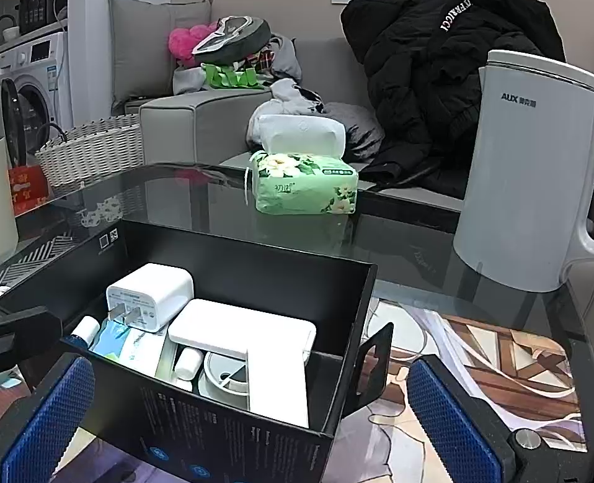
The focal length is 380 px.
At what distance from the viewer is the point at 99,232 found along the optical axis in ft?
0.736

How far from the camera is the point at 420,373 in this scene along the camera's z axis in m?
0.105

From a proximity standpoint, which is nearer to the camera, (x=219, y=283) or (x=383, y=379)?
(x=383, y=379)

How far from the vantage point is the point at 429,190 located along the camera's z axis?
0.854 m

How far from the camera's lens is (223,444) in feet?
0.406

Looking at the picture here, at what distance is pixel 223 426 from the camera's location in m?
0.119

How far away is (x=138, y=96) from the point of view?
1.384 metres

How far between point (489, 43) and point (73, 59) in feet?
4.792

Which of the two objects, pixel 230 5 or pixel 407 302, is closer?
pixel 407 302

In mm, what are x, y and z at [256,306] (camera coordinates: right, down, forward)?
(-26, 41, 240)

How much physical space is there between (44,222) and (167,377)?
34.8cm

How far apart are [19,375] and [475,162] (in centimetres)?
45.3

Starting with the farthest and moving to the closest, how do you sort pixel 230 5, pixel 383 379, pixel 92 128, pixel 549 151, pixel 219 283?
pixel 230 5 > pixel 92 128 > pixel 549 151 > pixel 219 283 > pixel 383 379

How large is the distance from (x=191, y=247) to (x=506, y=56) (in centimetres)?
32.3

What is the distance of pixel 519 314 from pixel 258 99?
1.028 m

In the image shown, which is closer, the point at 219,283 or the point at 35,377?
the point at 35,377

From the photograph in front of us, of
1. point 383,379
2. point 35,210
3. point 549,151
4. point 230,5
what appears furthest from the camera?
point 230,5

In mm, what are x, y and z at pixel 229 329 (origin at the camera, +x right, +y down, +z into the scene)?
(-39, 52, 216)

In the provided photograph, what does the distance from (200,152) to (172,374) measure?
791mm

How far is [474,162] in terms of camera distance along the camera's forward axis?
0.382m

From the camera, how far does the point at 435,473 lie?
16.3 cm

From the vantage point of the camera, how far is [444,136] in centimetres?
83.3

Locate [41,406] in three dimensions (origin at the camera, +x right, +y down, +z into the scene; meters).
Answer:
(-0.061, 0.040, 0.070)
